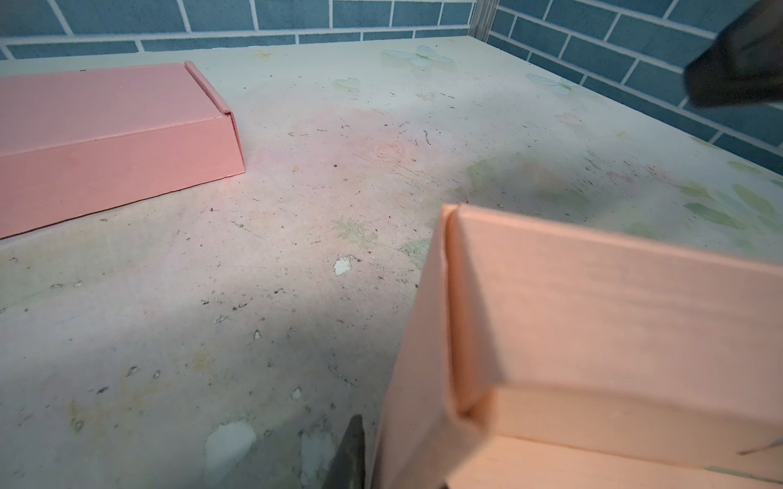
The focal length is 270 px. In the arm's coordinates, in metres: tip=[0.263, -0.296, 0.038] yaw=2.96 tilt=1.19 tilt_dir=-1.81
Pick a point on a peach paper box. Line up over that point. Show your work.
Peach paper box: at (112, 136)
Spot straight below the gripper: (367, 446)
Offset right in the image ≈ -0.156 m
Offset up in the image ≈ 0.138 m
Image right, in the arm's axes = (cos(yaw), sin(yaw)) = (cos(2.96), sin(2.96)) = (-0.984, 0.181)
Image up, in the arm's axes = (-sin(yaw), cos(yaw)) = (-0.181, -0.984)
Move = offset right × image right + offset up × image up = -0.156 × (-0.984, 0.181) + 0.138 × (-0.181, -0.984) = (0.129, -0.164) m
Target = tip + move = (0.263, -0.296) + (0.129, -0.164) = (0.392, -0.460) m
Length of the move = √(0.129² + (-0.164)²) = 0.209 m
Lined up already (within 0.02 m)? 0.209 ≥ 0.02, so no
